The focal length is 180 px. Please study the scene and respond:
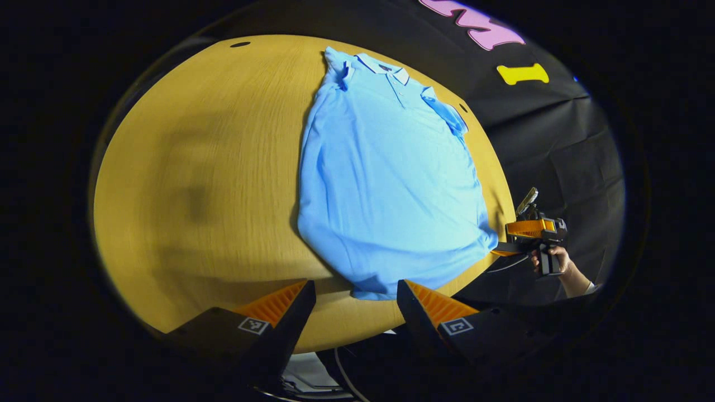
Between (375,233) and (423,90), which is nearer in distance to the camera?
(375,233)

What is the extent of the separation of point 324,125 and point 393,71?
35.1cm

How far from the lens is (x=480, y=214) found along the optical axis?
1.085 feet

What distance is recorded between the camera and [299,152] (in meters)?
0.178

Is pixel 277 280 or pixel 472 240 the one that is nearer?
pixel 277 280

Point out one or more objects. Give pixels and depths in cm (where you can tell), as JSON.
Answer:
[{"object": "black cloth wall", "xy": [558, 145]}, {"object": "round wooden table", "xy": [212, 184], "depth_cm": 12.7}, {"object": "light blue polo shirt", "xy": [385, 173], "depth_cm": 21.8}]

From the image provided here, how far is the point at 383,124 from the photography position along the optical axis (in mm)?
244

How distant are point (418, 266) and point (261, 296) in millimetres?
183

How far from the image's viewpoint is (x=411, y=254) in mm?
205

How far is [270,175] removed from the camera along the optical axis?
0.521 ft

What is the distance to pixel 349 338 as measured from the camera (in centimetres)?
15.3

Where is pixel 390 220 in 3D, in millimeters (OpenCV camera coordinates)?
(39, 20, 203)

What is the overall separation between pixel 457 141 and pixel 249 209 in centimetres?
45.0

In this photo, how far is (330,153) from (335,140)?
0.93 inches

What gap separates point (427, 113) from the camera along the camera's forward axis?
0.330 meters

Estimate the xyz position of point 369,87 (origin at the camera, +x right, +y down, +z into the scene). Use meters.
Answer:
(0.023, -0.247, 0.263)

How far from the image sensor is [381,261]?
0.596 ft

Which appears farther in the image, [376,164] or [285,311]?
[376,164]
